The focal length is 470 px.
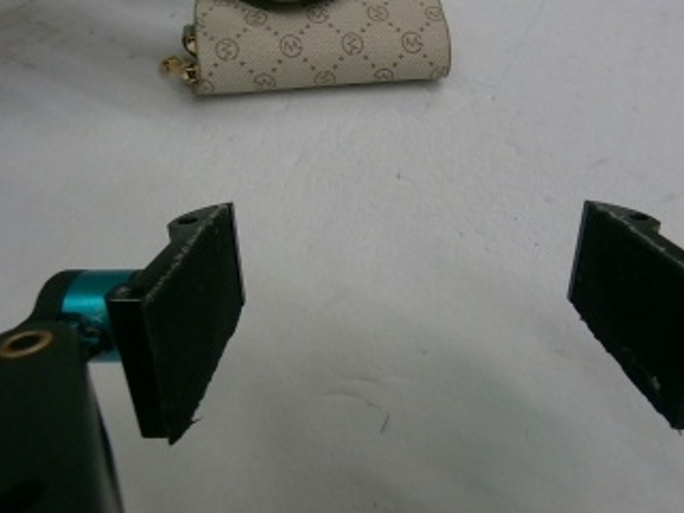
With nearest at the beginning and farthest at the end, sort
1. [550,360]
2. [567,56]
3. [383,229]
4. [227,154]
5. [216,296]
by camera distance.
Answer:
[216,296] < [550,360] < [383,229] < [227,154] < [567,56]

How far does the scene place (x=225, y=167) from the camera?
171 mm

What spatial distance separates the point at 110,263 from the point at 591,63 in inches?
8.68

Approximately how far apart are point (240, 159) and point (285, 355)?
0.08 meters

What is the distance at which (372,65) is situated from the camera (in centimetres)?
18.6

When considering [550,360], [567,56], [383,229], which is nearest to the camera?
[550,360]

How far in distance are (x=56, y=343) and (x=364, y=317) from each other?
0.266 ft

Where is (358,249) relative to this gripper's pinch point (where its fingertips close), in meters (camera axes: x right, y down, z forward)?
(-0.010, -0.011, 0.037)

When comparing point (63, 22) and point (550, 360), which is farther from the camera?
point (63, 22)

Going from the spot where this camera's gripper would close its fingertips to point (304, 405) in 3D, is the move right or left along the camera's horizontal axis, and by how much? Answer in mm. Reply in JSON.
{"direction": "left", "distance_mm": 25}

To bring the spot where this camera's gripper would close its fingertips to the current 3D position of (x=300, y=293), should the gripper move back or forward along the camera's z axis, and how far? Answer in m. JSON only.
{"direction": "forward", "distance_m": 0.027}

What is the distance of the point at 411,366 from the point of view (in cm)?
12.5

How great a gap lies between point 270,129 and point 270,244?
0.06 m

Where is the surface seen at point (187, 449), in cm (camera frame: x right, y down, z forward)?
(-3.7, 4.7, 11.4)

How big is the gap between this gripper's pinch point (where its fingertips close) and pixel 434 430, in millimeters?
36

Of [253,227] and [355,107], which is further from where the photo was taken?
[355,107]

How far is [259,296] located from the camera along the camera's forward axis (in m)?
0.14

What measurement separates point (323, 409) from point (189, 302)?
0.05m

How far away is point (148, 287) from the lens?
7.3cm

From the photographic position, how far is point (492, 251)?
14.7cm

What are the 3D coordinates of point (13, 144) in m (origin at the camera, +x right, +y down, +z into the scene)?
(-0.122, -0.042, 0.178)

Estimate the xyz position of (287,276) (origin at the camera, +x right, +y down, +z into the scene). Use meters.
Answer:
(-0.016, 0.006, 0.143)

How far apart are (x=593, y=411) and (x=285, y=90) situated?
0.535ft

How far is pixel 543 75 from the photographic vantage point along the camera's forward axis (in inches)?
8.08

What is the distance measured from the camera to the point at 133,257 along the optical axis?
0.15 metres

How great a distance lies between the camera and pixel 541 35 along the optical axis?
0.741 feet

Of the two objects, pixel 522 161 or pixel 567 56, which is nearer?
pixel 522 161
